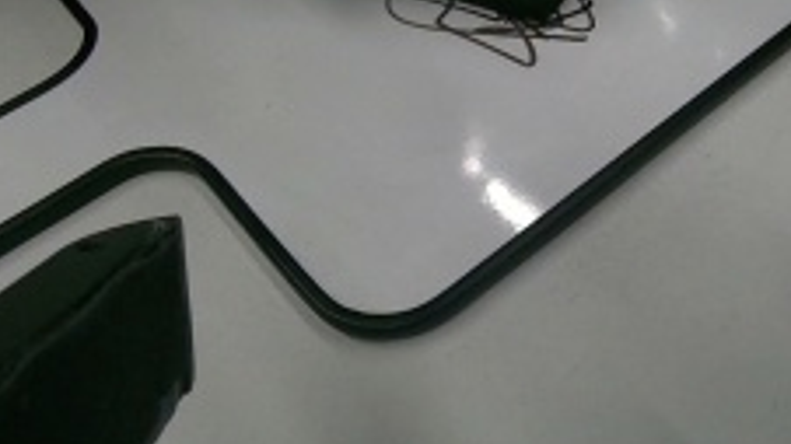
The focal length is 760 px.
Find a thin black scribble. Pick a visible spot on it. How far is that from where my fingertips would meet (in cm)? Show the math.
Where the fingertips would meet: pixel (534, 243), depth ~ 11.2 cm
Thin black scribble: pixel (509, 36), depth ~ 19.1 cm
Ahead = object depth - fingertip depth = 19.1 - 11.2 = 7.9 cm
Right of the fingertips ~ 0.0 cm
Down from the fingertips ~ -4.6 cm
Total distance = sqrt(ahead**2 + right**2 + down**2) = sqrt(7.9**2 + 0.0**2 + (-4.6)**2) = 9.1 cm
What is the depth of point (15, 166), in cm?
18.2
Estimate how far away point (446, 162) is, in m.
0.17
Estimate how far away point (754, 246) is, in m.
0.15
